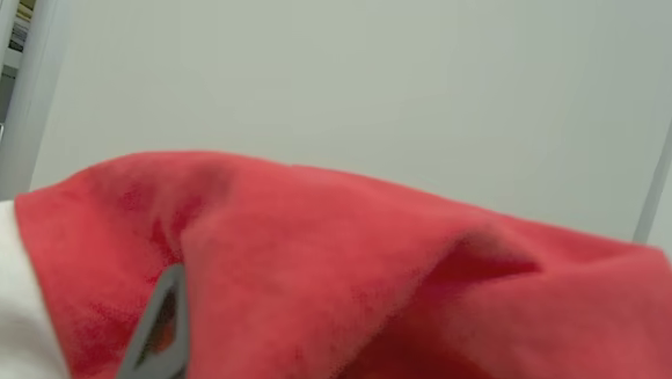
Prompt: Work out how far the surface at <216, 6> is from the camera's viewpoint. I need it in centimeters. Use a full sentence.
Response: The z-distance from the camera to the surface at <216, 6> is 57.1 cm.

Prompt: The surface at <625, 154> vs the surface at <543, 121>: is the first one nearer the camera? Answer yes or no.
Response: No

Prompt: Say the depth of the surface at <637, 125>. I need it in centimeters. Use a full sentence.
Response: From where the picture was taken, the surface at <637, 125> is about 108.4 cm away.

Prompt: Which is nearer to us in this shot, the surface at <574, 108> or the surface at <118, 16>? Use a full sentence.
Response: In this photo, of the surface at <574, 108> and the surface at <118, 16>, the one closer to the camera is the surface at <118, 16>.

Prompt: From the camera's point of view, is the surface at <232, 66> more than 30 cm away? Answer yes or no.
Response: Yes

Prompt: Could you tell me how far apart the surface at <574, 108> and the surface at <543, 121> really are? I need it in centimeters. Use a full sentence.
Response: The distance separating the surface at <574, 108> and the surface at <543, 121> is roughly 7.1 cm.

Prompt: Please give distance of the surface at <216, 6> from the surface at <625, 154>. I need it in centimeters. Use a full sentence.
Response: The surface at <216, 6> and the surface at <625, 154> are 79.4 cm apart.

